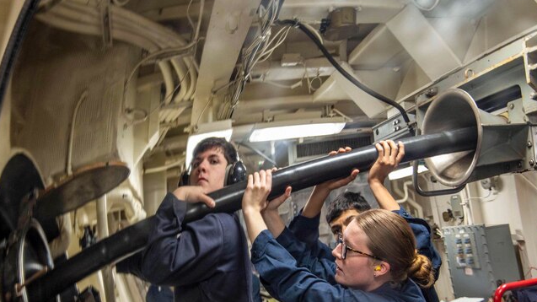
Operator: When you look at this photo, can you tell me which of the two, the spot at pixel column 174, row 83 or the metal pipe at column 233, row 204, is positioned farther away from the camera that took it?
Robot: the spot at pixel column 174, row 83
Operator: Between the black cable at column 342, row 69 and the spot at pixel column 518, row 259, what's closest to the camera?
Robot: the spot at pixel column 518, row 259
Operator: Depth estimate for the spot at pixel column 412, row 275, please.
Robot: about 1.37 metres
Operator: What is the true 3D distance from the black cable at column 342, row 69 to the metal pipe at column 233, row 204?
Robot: about 0.65 metres
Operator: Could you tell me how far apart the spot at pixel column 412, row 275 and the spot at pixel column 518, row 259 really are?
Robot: about 0.32 metres
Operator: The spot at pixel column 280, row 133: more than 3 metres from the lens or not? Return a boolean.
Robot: false
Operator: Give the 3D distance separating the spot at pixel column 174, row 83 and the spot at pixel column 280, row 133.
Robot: about 0.63 metres
